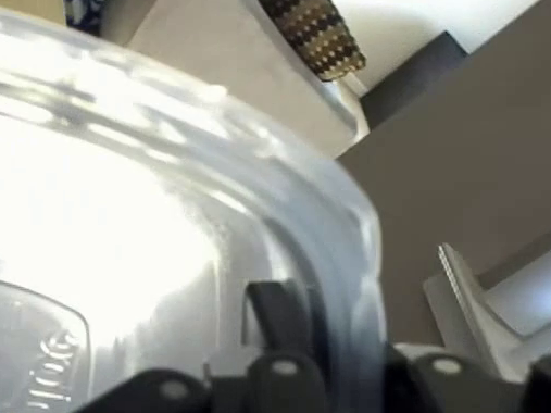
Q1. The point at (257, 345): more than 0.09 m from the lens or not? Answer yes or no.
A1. Yes.

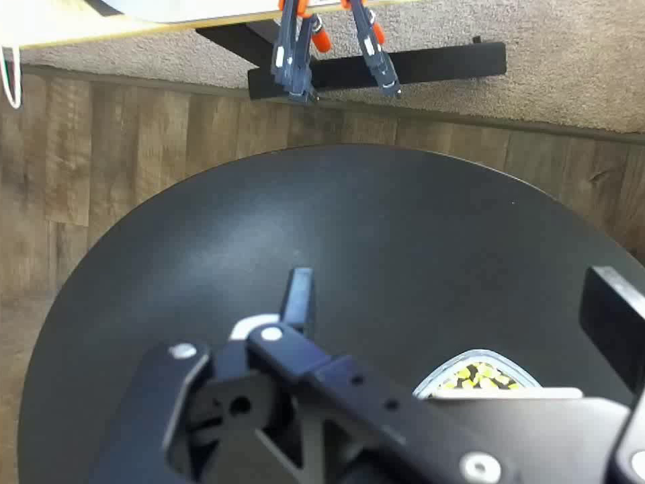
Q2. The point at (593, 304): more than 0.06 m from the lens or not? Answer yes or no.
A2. Yes.

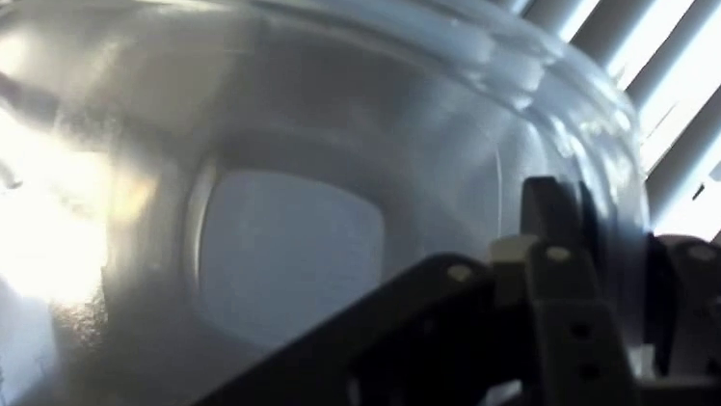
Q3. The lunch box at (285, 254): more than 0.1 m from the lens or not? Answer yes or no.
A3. Yes.

